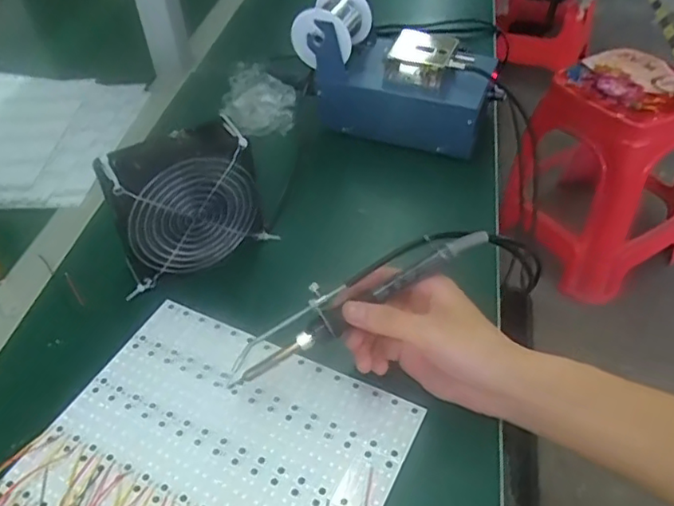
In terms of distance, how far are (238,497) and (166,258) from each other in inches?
8.39

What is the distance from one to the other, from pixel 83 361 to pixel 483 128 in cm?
43.9

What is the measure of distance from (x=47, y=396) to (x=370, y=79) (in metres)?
0.429

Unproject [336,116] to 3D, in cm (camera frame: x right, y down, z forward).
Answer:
(-0.1, -15.0, 67.7)

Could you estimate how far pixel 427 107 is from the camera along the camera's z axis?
62.9 centimetres

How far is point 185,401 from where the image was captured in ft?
1.504

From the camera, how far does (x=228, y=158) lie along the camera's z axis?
50.4cm

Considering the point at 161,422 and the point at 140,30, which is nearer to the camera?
the point at 161,422

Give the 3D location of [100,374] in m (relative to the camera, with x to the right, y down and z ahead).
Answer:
(-0.183, 0.094, 0.475)

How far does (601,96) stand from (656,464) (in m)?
1.114

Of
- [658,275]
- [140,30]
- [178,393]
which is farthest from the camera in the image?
[658,275]

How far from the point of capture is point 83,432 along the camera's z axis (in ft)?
1.446

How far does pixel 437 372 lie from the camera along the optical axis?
1.394ft

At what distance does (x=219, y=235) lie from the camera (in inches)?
21.18

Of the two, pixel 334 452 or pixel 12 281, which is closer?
pixel 334 452

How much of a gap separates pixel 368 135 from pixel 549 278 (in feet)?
2.971

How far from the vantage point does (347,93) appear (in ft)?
2.151

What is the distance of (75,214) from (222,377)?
26.5cm

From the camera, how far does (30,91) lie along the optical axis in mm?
802

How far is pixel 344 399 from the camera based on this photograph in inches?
17.92

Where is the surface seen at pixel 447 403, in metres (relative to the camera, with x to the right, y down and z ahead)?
(0.081, 0.109, 0.446)

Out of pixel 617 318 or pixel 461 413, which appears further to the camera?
pixel 617 318

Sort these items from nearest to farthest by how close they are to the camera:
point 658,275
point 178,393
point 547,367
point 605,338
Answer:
1. point 547,367
2. point 178,393
3. point 605,338
4. point 658,275
